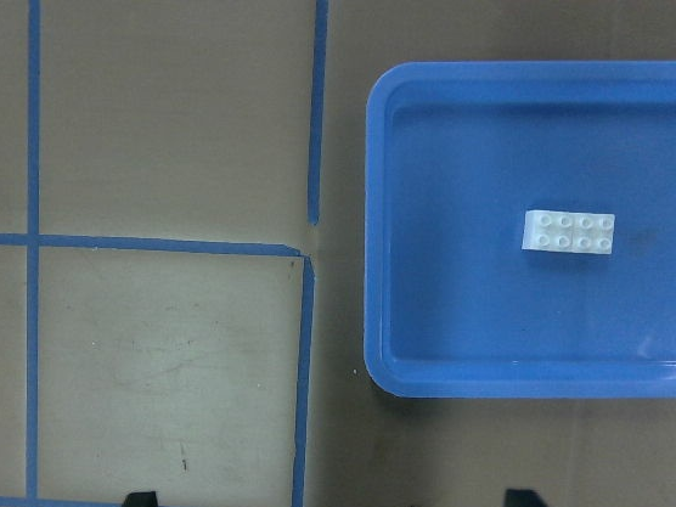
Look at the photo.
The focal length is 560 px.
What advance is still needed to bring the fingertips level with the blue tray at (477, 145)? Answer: 0.328 metres forward.
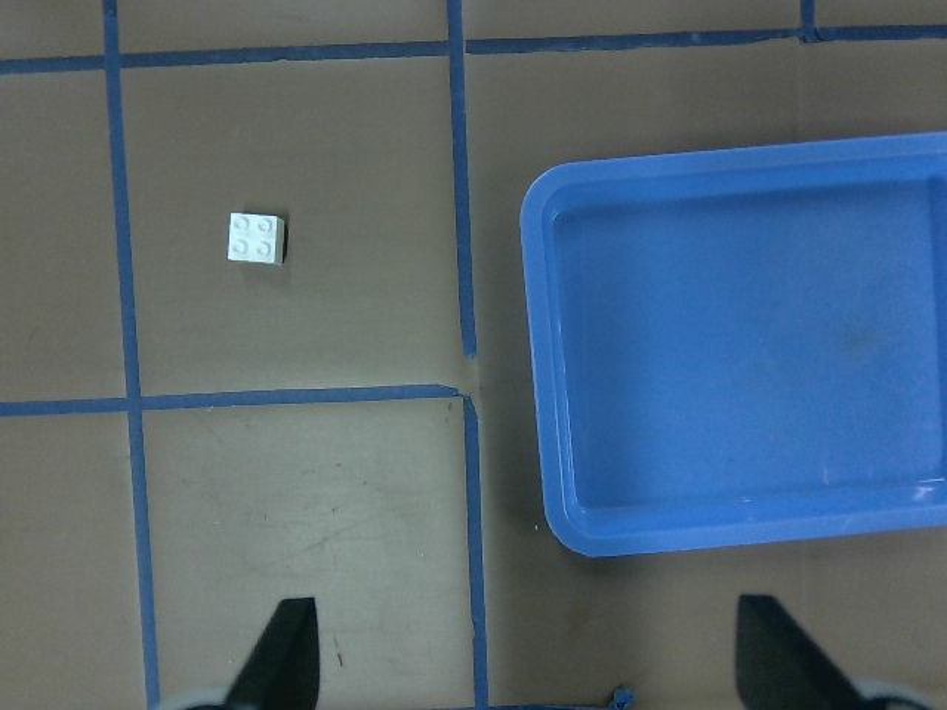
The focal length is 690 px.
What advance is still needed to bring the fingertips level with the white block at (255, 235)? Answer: 0.321 metres forward.
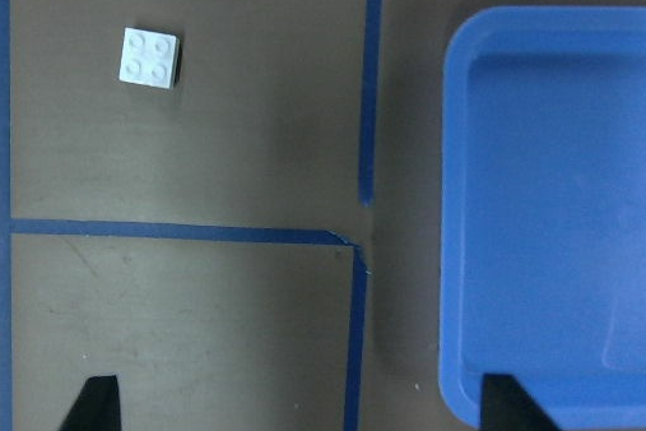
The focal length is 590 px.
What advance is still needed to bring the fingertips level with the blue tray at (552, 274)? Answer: 0.243 metres forward.
